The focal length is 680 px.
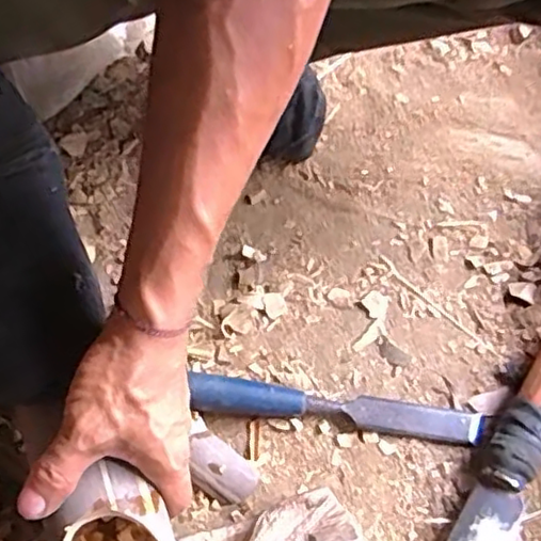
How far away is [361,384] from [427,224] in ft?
0.505

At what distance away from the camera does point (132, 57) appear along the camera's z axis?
0.661m

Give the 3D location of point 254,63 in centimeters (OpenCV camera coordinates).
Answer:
(-0.7, -8.2, 30.5)

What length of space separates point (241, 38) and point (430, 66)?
421mm

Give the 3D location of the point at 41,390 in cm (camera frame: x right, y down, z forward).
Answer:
(-12.6, 6.7, 36.4)

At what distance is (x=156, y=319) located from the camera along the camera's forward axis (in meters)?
0.332

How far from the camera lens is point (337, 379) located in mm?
499

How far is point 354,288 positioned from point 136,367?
0.805 ft

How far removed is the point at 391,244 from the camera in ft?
1.852

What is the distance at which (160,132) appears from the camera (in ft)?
1.087

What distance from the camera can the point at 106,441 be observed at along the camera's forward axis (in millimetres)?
339

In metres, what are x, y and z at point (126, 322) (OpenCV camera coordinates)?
(-0.072, 0.028, 0.339)

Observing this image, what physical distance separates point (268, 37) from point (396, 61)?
41.1 cm

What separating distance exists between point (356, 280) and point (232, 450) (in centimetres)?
16.9

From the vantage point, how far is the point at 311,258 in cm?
55.3

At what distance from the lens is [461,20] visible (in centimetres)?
49.9

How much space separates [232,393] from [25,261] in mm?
164

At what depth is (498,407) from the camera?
0.491m
